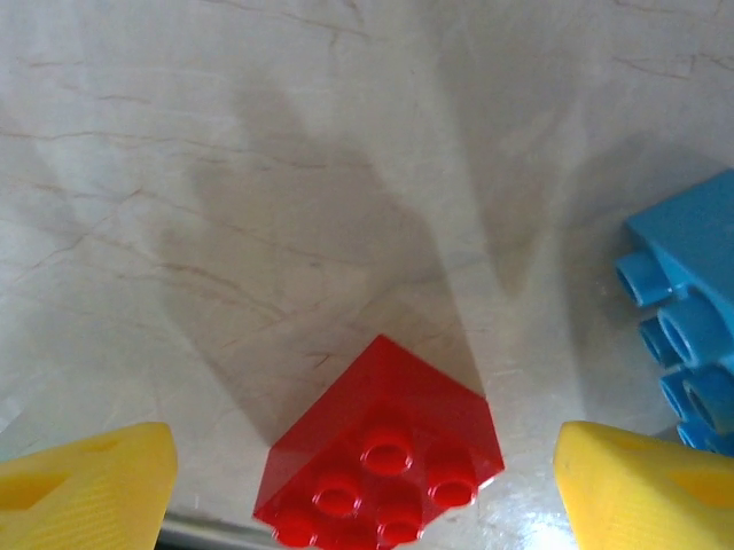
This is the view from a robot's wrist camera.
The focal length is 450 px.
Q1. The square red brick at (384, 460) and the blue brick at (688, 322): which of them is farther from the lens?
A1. the square red brick

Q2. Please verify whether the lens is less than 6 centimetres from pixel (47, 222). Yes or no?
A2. no

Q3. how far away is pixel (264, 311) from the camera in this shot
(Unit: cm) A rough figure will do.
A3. 10 centimetres

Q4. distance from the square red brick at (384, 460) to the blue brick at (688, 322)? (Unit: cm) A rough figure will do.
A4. 5 centimetres

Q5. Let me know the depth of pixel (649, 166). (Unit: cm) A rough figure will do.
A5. 8 centimetres

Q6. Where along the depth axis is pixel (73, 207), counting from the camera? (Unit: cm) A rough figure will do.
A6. 9 centimetres

